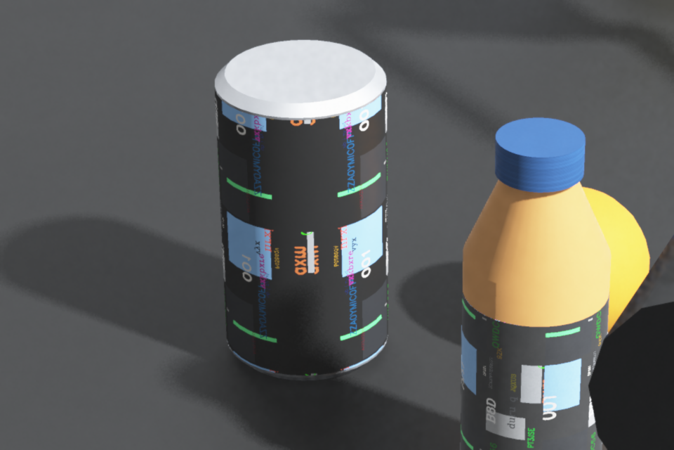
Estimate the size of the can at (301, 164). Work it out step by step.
True size ≈ 13.4 cm
Opposite edges: (300, 40), (303, 379)
Apparent size = sqrt((303 - 300)^2 + (379 - 40)^2) = 339 px
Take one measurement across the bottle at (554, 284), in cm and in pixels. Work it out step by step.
True size ≈ 5.0 cm
Opposite edges: (463, 283), (609, 285)
Apparent size = sqrt((609 - 463)^2 + (285 - 283)^2) = 146 px
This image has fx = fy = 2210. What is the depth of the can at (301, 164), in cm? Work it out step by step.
Distance from the camera = focal length * true size / apparent size = 2210 * 13.4 / 339 = 87.4 cm
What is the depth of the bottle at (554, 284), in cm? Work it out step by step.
Distance from the camera = focal length * true size / apparent size = 2210 * 5.0 / 146 = 75.7 cm
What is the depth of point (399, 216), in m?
0.999
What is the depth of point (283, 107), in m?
0.821
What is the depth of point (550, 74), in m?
1.129
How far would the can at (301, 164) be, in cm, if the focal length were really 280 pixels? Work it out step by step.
Distance from the camera = focal length * true size / apparent size = 280 * 13.4 / 339 = 11.1 cm
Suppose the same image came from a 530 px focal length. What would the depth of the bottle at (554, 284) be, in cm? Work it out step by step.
Distance from the camera = focal length * true size / apparent size = 530 * 5.0 / 146 = 18.2 cm
